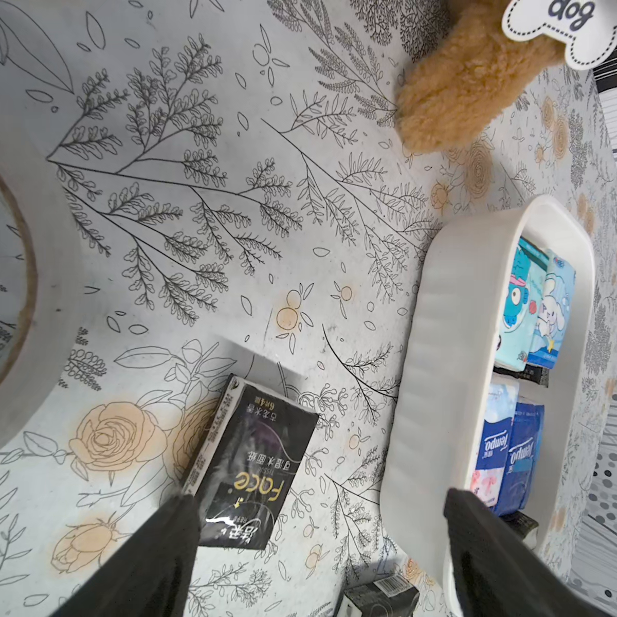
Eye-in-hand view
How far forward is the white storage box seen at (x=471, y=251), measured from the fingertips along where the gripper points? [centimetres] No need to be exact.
14
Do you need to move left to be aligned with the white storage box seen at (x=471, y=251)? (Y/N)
N
